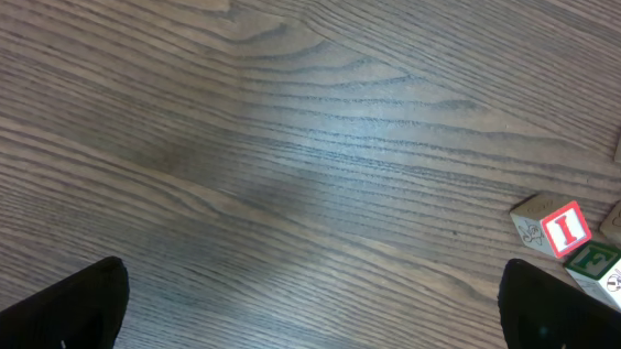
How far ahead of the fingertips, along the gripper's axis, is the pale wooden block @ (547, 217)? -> 12.2 centimetres
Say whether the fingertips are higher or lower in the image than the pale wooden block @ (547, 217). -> Lower
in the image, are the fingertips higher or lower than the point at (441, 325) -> Higher
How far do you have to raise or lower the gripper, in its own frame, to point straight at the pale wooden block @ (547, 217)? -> Down by 7.0 centimetres
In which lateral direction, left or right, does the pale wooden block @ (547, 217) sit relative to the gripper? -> Right
